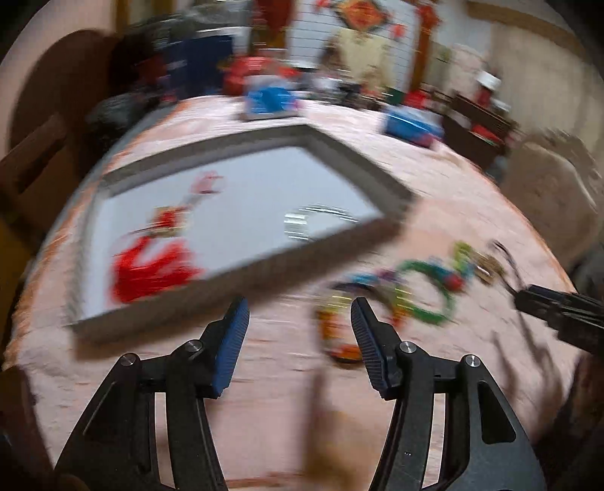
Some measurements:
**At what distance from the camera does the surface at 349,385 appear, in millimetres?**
Somewhere near 129 millimetres.

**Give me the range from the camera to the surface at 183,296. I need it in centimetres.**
About 13.3 centimetres from the camera.

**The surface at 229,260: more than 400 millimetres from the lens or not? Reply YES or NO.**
NO

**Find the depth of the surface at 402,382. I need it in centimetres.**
I'd say 6.1 centimetres.

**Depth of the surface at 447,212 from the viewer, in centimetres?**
Maybe 26.5 centimetres.

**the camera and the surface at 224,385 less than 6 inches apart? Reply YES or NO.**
YES

